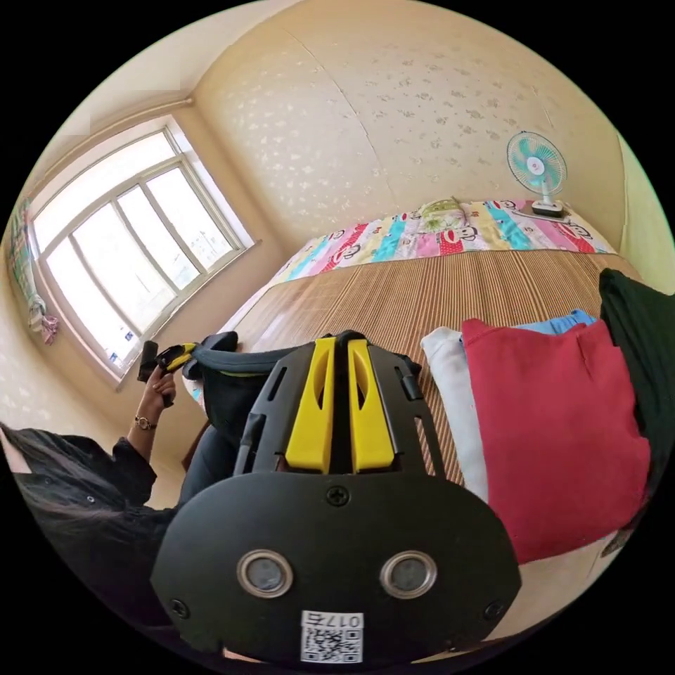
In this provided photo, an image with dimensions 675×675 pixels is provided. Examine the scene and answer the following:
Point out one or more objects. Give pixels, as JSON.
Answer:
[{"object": "small fan", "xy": [535, 165]}, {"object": "shirt", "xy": [239, 358]}, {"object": "dark garment", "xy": [633, 330]}]

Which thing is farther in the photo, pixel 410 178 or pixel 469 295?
pixel 410 178

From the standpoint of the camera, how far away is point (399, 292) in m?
0.644

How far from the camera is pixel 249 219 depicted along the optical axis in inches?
65.91

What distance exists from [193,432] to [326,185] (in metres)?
2.378

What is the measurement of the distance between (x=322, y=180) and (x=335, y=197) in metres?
0.187

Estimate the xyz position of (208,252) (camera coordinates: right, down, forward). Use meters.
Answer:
(-1.269, -0.892, 1.591)

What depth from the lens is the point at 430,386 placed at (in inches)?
14.54

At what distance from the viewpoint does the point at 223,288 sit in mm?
1547

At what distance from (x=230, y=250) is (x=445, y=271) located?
2028 millimetres

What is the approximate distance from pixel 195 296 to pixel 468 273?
1812 mm

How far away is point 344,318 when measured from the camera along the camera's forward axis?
0.675 metres

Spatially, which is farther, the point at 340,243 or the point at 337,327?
the point at 340,243

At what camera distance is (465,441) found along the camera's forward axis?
0.225 m

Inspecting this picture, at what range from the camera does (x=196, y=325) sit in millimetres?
1387

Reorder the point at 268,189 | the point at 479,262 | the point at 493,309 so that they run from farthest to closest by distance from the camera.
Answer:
the point at 268,189, the point at 479,262, the point at 493,309

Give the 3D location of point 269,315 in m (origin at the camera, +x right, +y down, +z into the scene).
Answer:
(-0.346, -0.142, 0.980)

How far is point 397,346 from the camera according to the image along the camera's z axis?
1.598 feet
